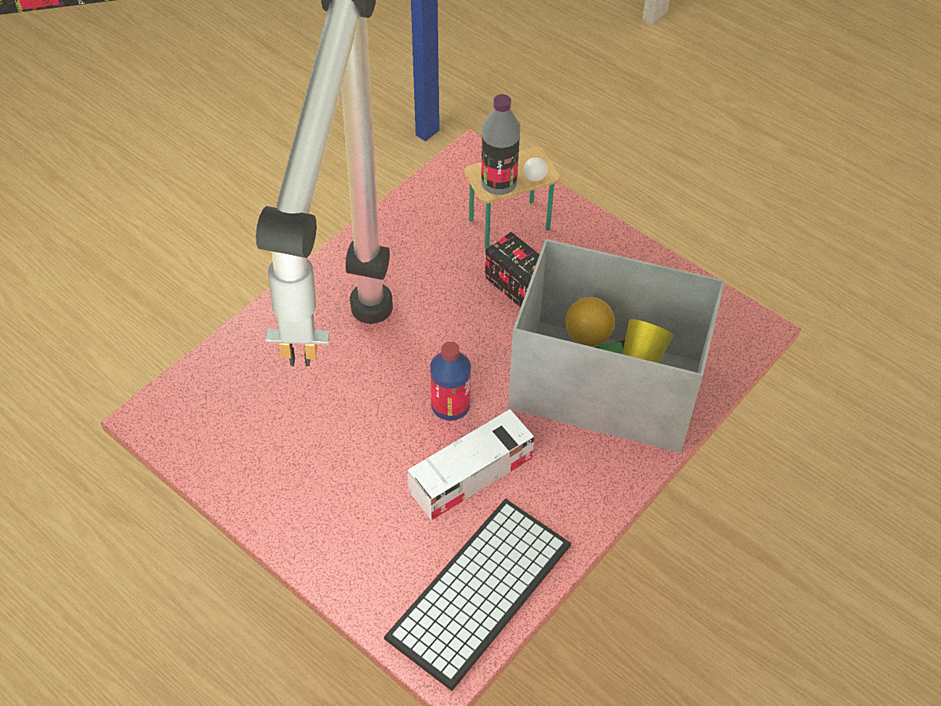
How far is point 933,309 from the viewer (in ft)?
10.336

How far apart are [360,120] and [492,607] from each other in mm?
760

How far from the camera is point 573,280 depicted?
204.3 centimetres

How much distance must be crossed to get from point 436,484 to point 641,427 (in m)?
0.359

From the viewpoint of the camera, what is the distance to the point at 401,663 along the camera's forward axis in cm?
177.7

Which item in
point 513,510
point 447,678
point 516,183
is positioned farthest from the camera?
point 516,183

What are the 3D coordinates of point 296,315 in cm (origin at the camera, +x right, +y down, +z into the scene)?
(-24.0, -5.1, 165.0)

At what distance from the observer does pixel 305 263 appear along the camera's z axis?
1605 mm

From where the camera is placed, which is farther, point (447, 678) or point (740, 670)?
point (740, 670)

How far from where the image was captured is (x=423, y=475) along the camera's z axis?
6.202ft

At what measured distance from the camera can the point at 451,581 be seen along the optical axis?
1.838m

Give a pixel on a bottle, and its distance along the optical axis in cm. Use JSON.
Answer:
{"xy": [500, 148], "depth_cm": 207.0}

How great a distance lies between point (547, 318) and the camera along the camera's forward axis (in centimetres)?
214.5

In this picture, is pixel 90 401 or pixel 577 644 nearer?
pixel 577 644

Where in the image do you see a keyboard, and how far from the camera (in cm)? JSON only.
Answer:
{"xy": [477, 594], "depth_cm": 182.6}

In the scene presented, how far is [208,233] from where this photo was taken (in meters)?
3.285

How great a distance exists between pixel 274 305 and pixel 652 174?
200.6 cm

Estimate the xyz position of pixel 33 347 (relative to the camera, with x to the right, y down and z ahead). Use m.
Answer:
(-1.110, -0.015, 3.047)

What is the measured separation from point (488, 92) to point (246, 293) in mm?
1021
